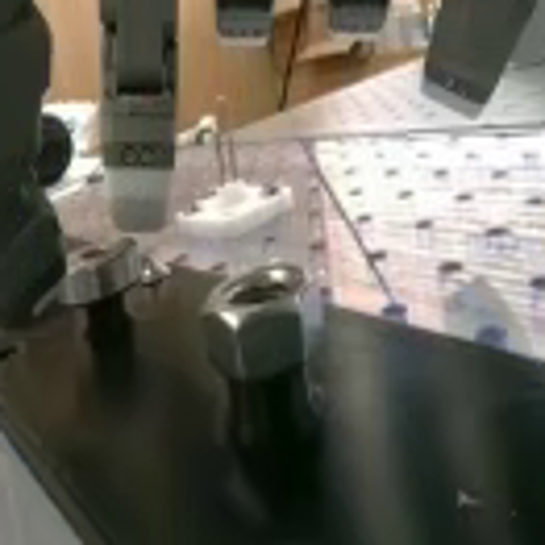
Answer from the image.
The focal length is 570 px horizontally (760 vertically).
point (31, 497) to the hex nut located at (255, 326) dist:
56 millimetres
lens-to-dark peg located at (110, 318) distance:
151 millimetres
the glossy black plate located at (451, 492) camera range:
82 millimetres
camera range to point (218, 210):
237 millimetres
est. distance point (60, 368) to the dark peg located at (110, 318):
18 millimetres
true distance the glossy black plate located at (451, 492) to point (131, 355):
81 millimetres
